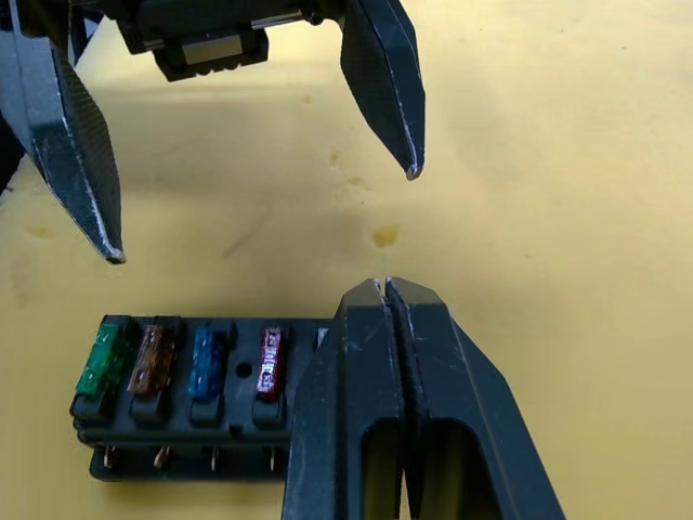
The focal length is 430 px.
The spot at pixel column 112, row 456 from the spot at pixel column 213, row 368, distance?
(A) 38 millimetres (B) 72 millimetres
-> A
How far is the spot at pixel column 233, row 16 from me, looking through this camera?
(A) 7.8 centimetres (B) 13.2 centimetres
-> B
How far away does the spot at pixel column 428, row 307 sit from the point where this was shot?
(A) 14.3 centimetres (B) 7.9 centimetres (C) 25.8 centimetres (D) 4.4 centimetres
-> B
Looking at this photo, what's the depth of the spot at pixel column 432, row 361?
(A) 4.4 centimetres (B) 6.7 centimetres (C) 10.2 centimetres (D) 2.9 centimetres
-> B
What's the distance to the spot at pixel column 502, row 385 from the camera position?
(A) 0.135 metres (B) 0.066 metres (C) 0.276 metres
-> B
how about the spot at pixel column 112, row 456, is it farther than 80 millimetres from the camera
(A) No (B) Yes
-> B
